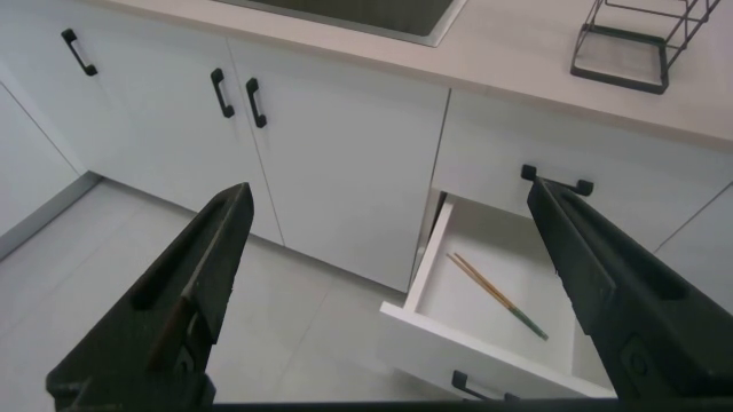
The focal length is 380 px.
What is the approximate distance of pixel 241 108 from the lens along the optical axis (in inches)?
27.83

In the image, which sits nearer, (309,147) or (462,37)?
(462,37)

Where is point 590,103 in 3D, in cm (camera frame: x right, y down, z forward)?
(27.7, -12.5, 45.6)

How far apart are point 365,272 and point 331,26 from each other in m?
0.61

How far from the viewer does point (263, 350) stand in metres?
0.98

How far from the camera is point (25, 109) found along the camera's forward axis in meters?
1.03

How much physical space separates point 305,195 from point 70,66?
58.3 cm

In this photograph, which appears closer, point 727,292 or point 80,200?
point 727,292

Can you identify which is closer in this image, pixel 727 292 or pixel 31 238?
pixel 727 292

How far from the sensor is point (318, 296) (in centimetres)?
106.4

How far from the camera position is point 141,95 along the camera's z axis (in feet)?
2.65

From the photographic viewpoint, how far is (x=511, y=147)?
1.767 feet

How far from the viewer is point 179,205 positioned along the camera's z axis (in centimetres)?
124.6

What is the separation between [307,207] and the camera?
0.87m

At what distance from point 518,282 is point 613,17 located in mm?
501

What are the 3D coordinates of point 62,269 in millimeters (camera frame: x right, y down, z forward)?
(-870, 182, 1113)

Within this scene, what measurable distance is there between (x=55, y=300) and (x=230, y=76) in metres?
0.89
